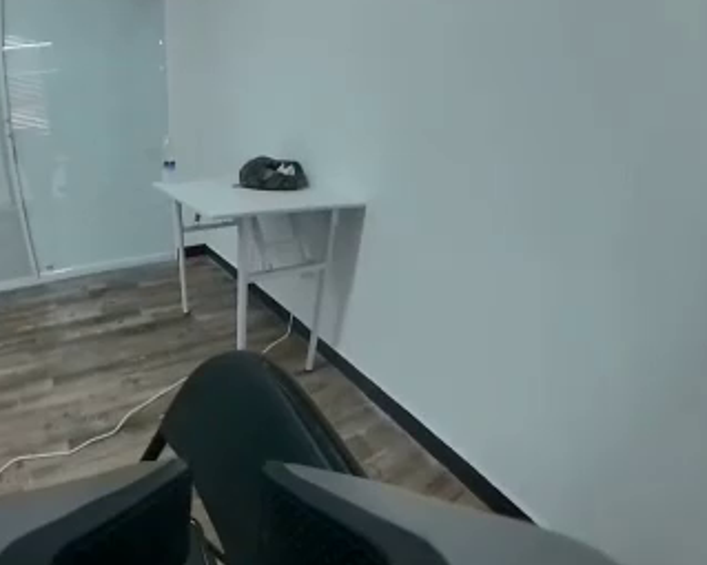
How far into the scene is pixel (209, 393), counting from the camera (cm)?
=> 32.1 centimetres.
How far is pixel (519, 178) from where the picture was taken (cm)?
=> 91.4 centimetres.
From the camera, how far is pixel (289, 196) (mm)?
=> 1297 millimetres.
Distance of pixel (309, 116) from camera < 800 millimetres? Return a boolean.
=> False
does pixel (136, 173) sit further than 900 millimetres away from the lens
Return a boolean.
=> True
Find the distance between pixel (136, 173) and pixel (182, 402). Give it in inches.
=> 97.9 inches.
